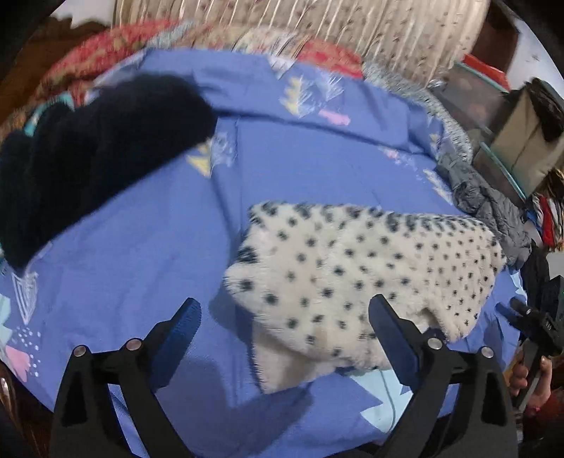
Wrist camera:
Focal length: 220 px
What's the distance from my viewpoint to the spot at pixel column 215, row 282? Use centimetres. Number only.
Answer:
22.1
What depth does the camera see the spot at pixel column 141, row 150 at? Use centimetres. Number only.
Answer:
27.2
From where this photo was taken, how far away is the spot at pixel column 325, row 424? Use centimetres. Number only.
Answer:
15.5
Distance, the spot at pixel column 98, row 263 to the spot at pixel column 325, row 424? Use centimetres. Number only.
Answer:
31.7
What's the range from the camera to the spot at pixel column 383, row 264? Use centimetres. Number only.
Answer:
19.3
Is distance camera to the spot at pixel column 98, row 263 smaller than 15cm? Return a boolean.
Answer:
false
